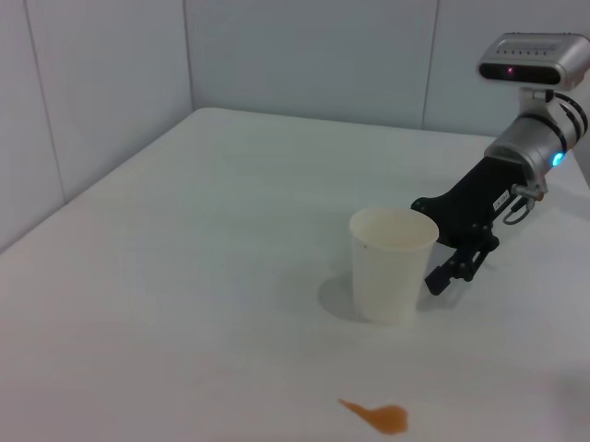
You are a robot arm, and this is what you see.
<question>between point 202,98 and point 86,241 which is further from camera
[A] point 86,241
[B] point 202,98</question>
<answer>B</answer>
<question>Depth-wise, which is further back, point 267,17 or point 229,422?
[A] point 267,17
[B] point 229,422</question>
<answer>A</answer>
<question>How far is point 430,294 from point 202,98?
[A] 237 mm
[B] 373 mm
[C] 585 mm</question>
<answer>C</answer>
<question>What's the z-distance of point 474,104 from the camera?
[A] 2727 mm
[B] 1859 mm
[C] 1268 mm
[D] 865 mm</question>
<answer>D</answer>
